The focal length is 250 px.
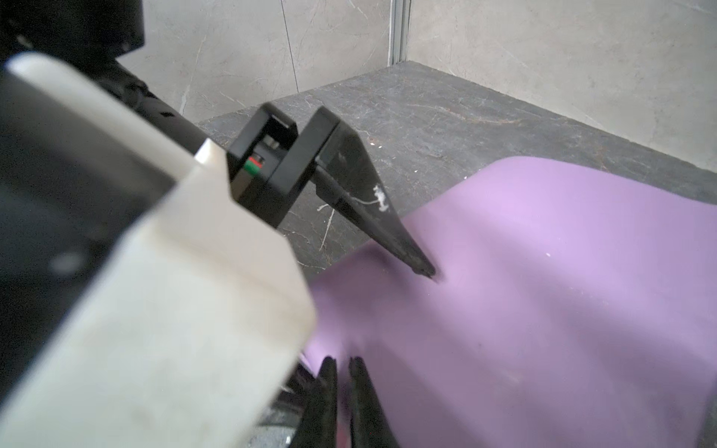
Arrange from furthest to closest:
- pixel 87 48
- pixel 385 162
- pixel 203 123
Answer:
1. pixel 203 123
2. pixel 385 162
3. pixel 87 48

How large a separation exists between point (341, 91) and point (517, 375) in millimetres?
528

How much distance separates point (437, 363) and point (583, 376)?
0.053 meters

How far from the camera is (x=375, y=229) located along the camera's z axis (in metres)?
0.110

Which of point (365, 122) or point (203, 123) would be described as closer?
point (365, 122)

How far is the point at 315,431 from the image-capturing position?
2.44 inches

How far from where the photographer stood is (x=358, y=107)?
462 millimetres

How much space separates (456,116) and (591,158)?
0.178 metres

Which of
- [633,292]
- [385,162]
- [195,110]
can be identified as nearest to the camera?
[633,292]

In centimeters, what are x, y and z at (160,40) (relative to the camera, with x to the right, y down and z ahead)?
(-33.5, -31.4, 45.9)

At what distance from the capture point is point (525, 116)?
1.254 ft

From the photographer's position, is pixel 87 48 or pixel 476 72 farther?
pixel 476 72

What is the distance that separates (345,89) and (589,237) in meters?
0.492

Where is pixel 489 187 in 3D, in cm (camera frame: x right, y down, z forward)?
(9.7, -2.2, 16.7)

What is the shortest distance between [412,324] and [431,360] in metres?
0.016

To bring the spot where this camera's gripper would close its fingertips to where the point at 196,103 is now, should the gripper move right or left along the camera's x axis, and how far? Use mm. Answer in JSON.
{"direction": "left", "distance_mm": 314}

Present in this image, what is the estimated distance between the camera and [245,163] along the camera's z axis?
0.312 feet

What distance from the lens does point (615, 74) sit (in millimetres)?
334

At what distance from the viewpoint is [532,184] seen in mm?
160

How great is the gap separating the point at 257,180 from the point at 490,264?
12.0 centimetres

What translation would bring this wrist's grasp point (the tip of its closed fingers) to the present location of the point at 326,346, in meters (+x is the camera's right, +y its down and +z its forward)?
(-0.007, 0.002, 0.020)

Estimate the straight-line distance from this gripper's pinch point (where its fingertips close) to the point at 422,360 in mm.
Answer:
36

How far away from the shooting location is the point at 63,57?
8.9 cm

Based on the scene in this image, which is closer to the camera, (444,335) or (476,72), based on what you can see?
(444,335)

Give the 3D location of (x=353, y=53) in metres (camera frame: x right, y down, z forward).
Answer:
(0.024, -0.398, 0.625)

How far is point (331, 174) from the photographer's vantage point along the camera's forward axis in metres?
0.097

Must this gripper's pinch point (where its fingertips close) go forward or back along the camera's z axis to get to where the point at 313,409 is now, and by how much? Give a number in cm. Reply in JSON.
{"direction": "back", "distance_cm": 2.7}
